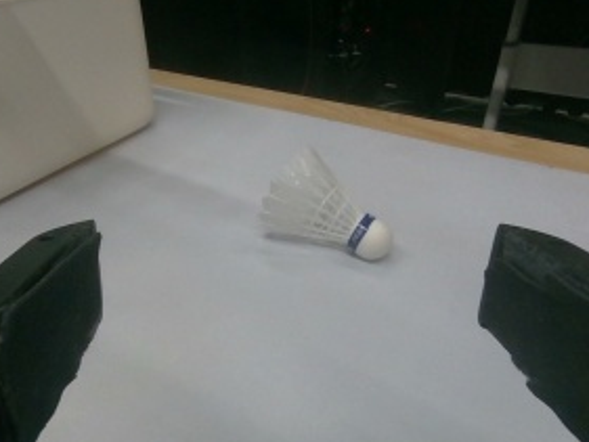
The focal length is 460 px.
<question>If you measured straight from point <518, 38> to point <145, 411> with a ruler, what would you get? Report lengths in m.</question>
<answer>distance from point <518, 38> to point <145, 411> is roughly 1.739 m</answer>
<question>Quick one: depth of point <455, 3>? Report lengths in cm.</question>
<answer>From the viewpoint of this photo, point <455, 3> is 165.2 cm away.</answer>
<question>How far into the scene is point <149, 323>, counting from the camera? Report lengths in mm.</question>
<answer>From the lens, point <149, 323> is about 250 mm away.</answer>
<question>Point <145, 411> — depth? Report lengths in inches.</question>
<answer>Point <145, 411> sits 8.1 in from the camera.</answer>
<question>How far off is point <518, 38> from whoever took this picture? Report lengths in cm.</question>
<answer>Point <518, 38> sits 158.5 cm from the camera.</answer>
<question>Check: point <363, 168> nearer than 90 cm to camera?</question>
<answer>Yep.</answer>
